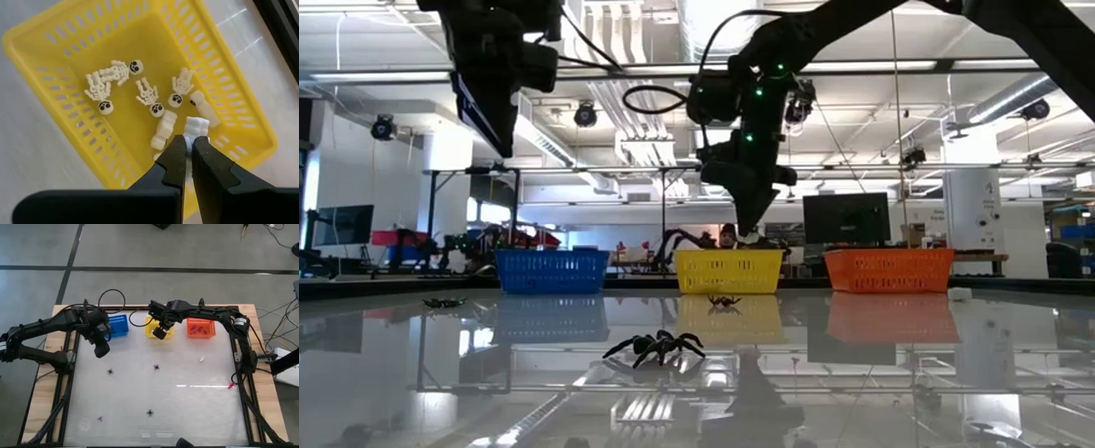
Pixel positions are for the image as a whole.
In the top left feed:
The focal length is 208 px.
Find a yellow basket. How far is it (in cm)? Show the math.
Location: (67, 38)
Edges: (65, 134), (227, 46)
Span in pixels = √((227 − 65)² + (134 − 46)²) = 184 px
True span ≈ 11.5 cm
Distance = focal length × true span / span in pixels = 208 × 11.5 / 184 = 13.0 cm
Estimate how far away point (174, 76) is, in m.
0.180
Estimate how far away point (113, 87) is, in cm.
17.2
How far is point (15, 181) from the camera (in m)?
0.167
